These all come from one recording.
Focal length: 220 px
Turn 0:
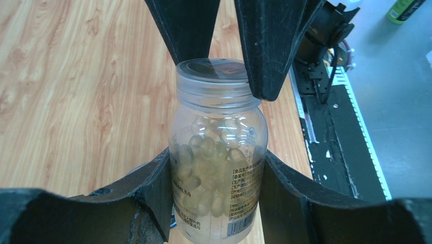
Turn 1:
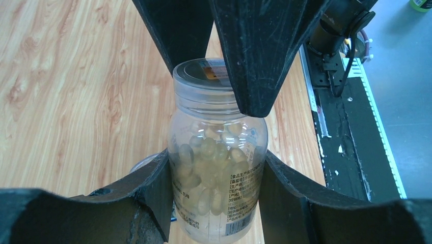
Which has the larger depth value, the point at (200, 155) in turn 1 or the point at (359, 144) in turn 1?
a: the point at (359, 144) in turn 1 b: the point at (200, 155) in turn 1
a
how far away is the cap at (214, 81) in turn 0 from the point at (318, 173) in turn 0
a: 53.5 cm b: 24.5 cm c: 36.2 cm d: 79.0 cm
c
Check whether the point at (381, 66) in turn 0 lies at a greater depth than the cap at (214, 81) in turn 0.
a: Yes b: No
a
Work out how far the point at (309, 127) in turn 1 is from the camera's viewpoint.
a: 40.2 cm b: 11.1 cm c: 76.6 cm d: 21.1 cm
a
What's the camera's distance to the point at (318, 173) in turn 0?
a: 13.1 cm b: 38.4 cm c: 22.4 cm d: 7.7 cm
b
